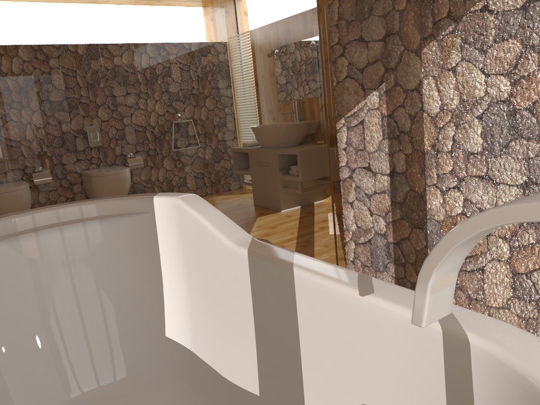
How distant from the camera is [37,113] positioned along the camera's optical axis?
4328mm

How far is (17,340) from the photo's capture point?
1480 millimetres

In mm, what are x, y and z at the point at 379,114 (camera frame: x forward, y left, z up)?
(2101, -491, 394)

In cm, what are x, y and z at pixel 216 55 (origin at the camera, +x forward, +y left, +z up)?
(528, 60, 166)

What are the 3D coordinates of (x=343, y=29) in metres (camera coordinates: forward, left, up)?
(2.18, -0.34, 0.81)

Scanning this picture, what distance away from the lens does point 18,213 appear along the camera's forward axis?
1.56 metres

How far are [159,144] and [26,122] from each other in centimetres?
129

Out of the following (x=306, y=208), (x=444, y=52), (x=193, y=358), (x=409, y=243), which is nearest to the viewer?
(x=193, y=358)

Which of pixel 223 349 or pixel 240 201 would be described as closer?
pixel 223 349

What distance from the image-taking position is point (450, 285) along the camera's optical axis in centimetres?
32

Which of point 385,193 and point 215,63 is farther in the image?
point 215,63

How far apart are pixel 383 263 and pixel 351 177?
45 cm

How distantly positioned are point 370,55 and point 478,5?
52 centimetres

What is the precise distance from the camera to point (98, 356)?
1615 millimetres

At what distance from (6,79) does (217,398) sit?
3904 mm

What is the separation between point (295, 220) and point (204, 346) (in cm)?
246

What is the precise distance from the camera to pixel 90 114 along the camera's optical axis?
4596mm

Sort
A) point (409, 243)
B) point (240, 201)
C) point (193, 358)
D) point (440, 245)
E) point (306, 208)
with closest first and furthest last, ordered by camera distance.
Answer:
1. point (440, 245)
2. point (193, 358)
3. point (409, 243)
4. point (306, 208)
5. point (240, 201)

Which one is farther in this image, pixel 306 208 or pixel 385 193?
pixel 306 208

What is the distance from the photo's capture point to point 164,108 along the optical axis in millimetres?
5011

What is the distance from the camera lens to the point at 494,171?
1706 mm

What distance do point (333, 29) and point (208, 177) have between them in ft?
11.0

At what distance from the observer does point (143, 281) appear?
65.7 inches
